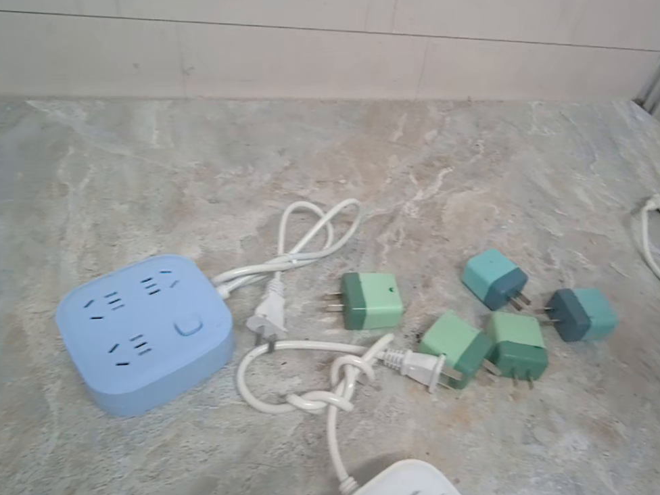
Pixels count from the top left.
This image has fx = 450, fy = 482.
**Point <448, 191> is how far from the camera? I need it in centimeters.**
~52.3 centimeters

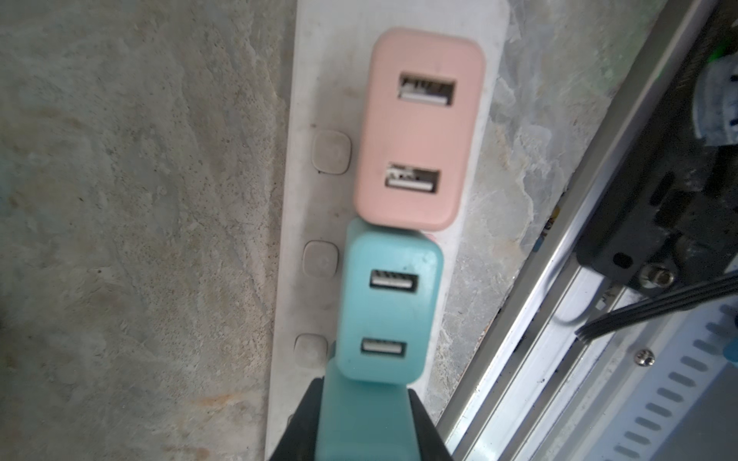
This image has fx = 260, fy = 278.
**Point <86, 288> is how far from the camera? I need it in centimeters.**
~14.6 centimeters

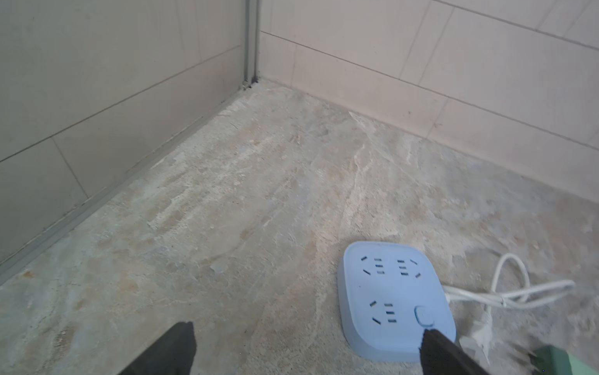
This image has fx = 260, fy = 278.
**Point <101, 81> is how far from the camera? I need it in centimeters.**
~31.4 centimeters

